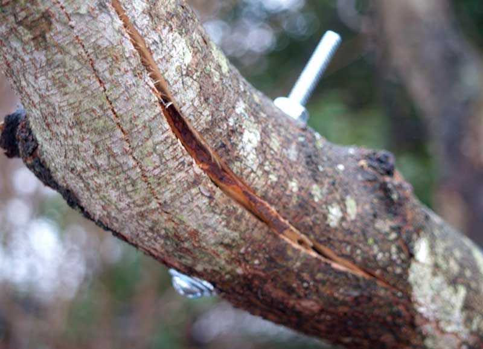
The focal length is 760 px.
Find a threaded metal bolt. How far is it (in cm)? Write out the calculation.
Pixel: (310, 77)
Endpoints: (289, 115), (335, 32)
Span in the image = √((335 - 289)² + (115 - 32)²) = 95 px
Physical span ≈ 4.6 cm
Distance = focal length × physical span / span in the image = 760 × 4.6 / 95 = 36.8 cm
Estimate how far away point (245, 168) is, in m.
0.30
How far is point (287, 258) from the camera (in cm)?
32.0
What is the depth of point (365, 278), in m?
0.34
